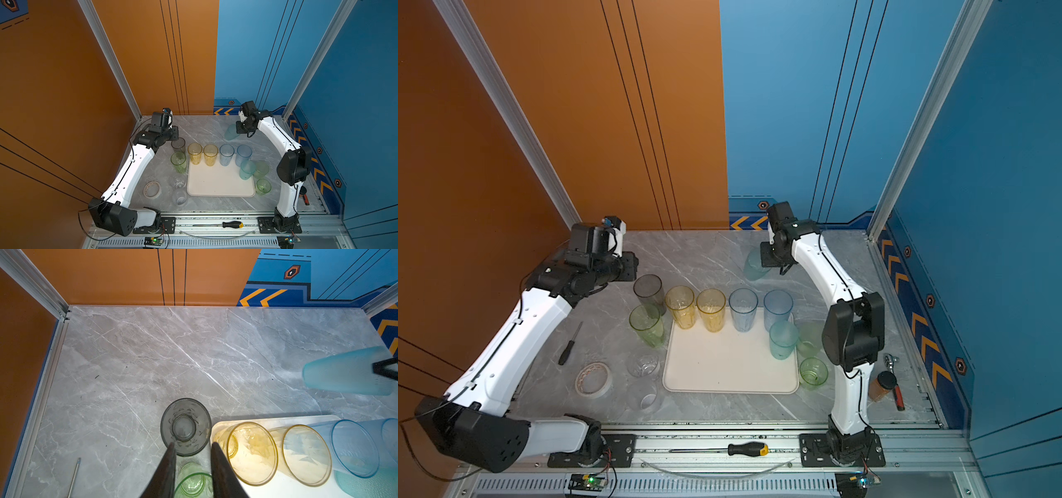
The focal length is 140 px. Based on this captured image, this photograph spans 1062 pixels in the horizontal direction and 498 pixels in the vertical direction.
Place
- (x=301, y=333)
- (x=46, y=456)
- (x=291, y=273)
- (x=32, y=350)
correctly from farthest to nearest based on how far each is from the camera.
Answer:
1. (x=301, y=333)
2. (x=291, y=273)
3. (x=32, y=350)
4. (x=46, y=456)

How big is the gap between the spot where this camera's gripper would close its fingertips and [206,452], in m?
0.282

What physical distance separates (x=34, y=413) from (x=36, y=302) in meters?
0.294

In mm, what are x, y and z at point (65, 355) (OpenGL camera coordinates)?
(-361, 41, -390)

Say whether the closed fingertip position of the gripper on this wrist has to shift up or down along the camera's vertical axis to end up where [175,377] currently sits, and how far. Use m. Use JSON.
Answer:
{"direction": "up", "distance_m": 0.033}

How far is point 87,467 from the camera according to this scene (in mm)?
307

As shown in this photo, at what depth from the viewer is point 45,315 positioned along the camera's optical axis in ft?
1.399

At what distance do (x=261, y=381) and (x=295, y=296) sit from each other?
0.365m

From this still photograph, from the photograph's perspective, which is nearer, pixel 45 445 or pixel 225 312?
pixel 45 445

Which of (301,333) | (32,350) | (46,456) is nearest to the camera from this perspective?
(46,456)

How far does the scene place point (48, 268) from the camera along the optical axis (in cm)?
37.3

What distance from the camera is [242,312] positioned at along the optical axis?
1.673 ft

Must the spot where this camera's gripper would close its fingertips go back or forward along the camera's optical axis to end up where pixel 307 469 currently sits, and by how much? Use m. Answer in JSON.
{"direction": "forward", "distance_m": 0.147}

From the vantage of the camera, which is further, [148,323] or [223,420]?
[148,323]

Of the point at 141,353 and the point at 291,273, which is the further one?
the point at 291,273

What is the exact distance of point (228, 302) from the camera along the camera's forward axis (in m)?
0.526

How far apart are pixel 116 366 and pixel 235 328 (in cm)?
39.2

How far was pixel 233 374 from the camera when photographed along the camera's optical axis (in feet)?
1.373

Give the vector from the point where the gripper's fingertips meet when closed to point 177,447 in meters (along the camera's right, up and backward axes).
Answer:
(-0.025, -0.061, -0.125)

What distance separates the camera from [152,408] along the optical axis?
0.364m

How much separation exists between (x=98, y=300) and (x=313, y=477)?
68.4 cm

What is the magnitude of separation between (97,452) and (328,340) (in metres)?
0.779

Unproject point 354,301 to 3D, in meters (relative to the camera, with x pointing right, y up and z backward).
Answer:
(0.668, 0.269, -0.580)

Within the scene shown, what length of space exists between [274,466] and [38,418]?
1.681 feet

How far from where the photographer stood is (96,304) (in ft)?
1.579

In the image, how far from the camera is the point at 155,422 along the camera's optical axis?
1.159 ft

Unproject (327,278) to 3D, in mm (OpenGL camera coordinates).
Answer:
(454, 295, -474)
